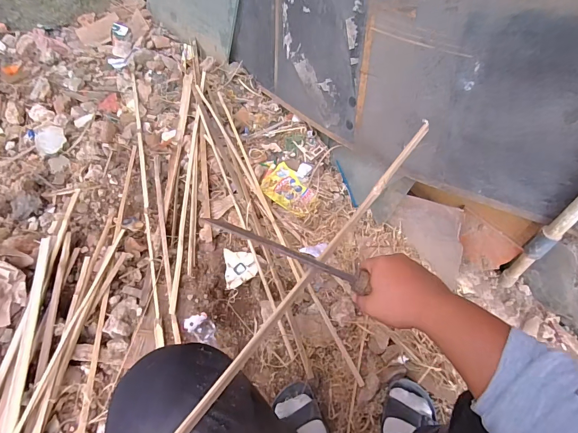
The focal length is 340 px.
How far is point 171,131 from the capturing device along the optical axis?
45.67 inches

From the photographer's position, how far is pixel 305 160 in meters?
1.04

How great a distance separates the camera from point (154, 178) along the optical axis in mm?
1049

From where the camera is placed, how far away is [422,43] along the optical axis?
647mm

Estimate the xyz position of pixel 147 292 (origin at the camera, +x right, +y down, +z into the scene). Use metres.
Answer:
(-0.339, 0.182, 0.827)

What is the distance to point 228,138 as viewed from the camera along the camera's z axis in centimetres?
108.7

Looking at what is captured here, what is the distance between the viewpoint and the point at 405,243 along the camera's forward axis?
89.4cm

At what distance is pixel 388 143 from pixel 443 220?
0.22m

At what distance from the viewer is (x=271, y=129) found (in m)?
1.14

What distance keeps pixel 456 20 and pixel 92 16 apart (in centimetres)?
165.0

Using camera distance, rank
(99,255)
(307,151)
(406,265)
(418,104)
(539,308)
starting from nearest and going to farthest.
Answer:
(406,265), (418,104), (539,308), (99,255), (307,151)

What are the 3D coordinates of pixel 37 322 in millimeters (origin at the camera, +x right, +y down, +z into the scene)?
(-546, 231, 750)

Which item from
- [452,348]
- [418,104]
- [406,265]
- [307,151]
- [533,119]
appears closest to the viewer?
[452,348]

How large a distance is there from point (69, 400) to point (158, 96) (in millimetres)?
1005

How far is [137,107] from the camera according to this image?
124.5 centimetres

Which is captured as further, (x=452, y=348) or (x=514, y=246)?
(x=514, y=246)

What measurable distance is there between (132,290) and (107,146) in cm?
55.0

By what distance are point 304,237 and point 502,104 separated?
0.51 m

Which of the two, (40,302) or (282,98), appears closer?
(40,302)

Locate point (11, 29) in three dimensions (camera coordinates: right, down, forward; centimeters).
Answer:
(-119.6, -80.7, 148.6)

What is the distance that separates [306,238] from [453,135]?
1.360 ft

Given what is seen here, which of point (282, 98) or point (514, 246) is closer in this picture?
point (514, 246)

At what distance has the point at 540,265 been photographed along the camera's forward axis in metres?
0.74
